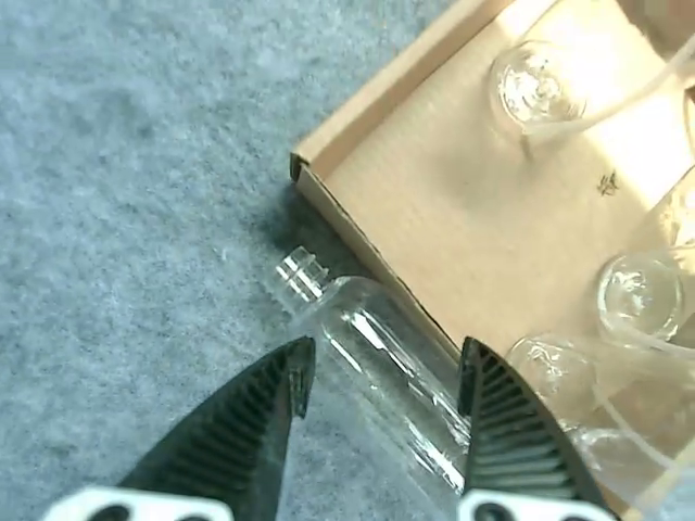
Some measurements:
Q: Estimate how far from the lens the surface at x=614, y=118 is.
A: Roughly 19.0 cm from the viewpoint.
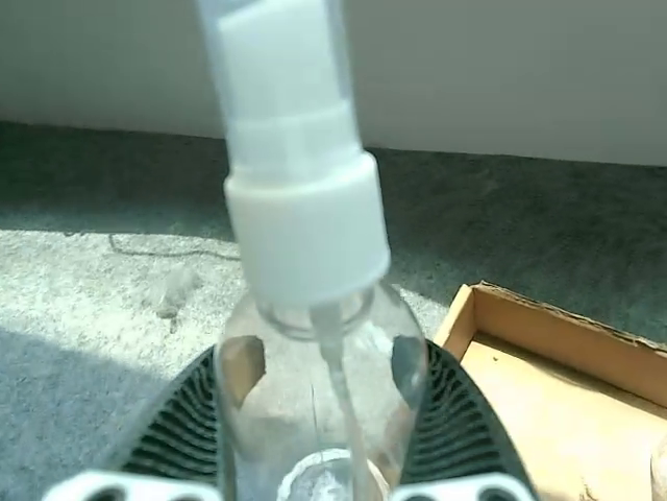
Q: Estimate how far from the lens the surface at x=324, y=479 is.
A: Roughly 9.5 cm from the viewpoint.
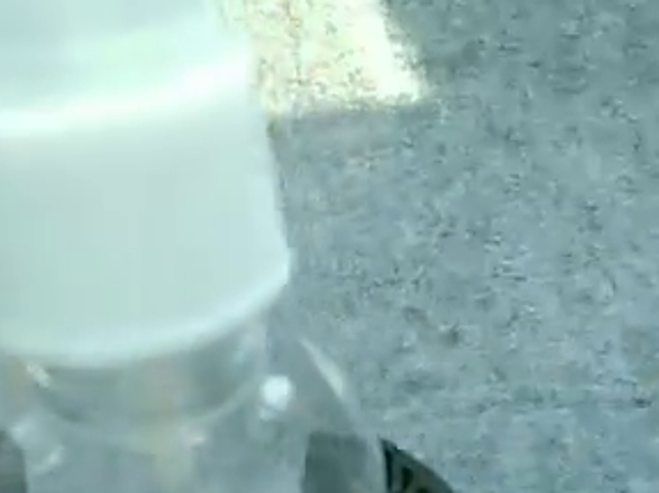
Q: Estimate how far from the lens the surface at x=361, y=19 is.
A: Roughly 30.1 cm from the viewpoint.
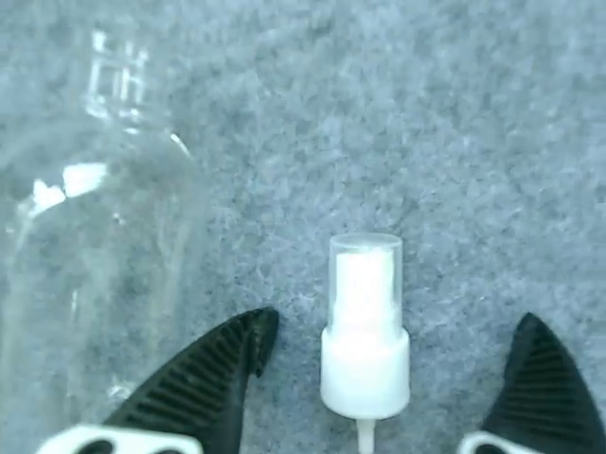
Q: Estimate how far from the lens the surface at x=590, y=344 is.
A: Roughly 11.9 cm from the viewpoint.
